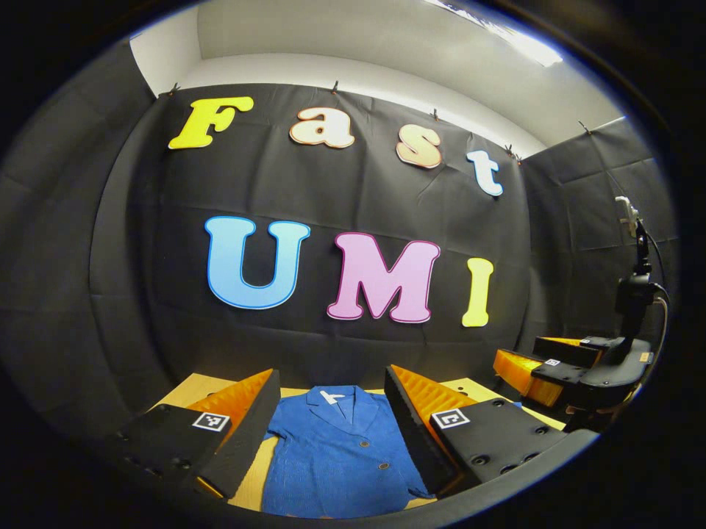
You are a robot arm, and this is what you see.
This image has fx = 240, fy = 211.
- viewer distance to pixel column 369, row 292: 0.76 meters
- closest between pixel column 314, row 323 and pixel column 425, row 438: pixel column 425, row 438
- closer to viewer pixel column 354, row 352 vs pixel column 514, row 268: pixel column 354, row 352
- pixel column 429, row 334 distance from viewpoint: 0.81 meters
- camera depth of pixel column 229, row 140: 0.70 meters
